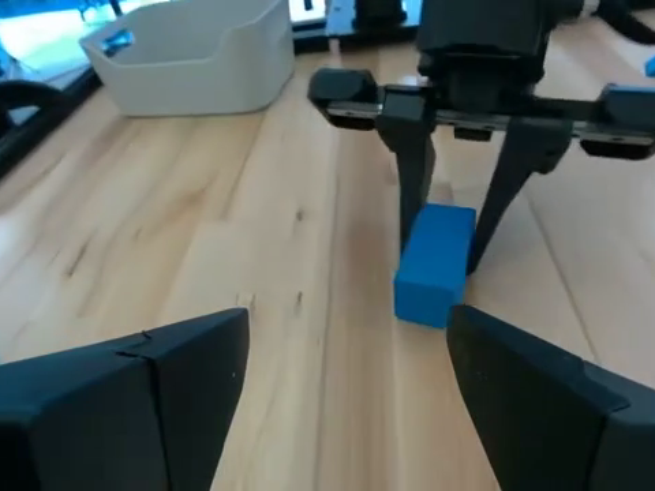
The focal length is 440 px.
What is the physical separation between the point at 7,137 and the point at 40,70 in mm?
3305

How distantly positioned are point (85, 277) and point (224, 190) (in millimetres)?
116

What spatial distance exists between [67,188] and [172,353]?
0.37 meters

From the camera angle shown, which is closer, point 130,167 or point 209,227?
point 209,227

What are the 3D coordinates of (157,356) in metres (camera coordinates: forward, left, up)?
(0.063, 0.025, -0.016)

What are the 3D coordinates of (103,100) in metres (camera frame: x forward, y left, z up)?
(0.515, 0.269, 0.174)

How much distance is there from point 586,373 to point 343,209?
0.24 meters

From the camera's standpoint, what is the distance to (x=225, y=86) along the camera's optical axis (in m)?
0.41

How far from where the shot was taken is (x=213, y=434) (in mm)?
80

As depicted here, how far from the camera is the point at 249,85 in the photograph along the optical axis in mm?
413

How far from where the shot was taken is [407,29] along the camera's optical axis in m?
0.51

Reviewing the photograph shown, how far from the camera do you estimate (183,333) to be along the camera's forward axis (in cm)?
8.1

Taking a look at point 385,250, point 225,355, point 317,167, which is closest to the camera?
point 225,355

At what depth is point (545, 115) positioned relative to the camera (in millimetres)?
230

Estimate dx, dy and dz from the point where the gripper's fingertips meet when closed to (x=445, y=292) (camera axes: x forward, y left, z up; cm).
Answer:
(9.6, -4.9, -0.1)

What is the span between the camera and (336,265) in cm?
26.3

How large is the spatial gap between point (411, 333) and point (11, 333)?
0.762ft

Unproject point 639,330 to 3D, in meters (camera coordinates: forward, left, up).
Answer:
(0.207, -0.142, -0.039)

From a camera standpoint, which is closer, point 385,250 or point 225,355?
point 225,355

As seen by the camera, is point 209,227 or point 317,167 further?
point 317,167

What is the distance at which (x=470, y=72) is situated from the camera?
23.0 cm

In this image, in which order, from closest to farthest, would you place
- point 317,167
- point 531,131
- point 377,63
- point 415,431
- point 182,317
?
point 415,431 → point 531,131 → point 182,317 → point 317,167 → point 377,63

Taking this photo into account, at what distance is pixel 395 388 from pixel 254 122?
0.30m

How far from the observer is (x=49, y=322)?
0.838ft

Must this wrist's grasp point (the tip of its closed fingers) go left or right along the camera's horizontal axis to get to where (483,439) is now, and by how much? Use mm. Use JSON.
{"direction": "right", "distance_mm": 27}

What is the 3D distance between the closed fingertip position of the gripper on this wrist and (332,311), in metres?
0.13

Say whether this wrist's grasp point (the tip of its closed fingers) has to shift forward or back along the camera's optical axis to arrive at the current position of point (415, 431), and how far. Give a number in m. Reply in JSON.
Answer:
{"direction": "forward", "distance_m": 0.074}
